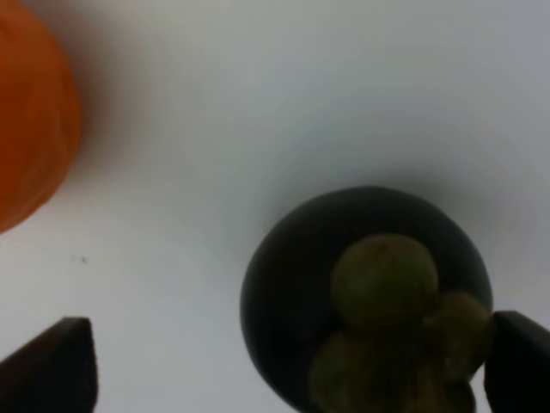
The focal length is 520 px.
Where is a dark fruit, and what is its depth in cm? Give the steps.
Location: (370, 302)
Opposite edges: (331, 299), (434, 262)
Span in the image = √((434 − 331)² + (299 − 262)²) = 109 px
Real span ≈ 2.5 cm
Distance = focal length × real span / span in the image = 520 × 2.5 / 109 = 11.9 cm
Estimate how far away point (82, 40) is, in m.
0.155
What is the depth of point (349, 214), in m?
0.134
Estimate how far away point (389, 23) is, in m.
0.149
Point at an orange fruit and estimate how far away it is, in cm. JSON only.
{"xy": [30, 130], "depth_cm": 11.7}
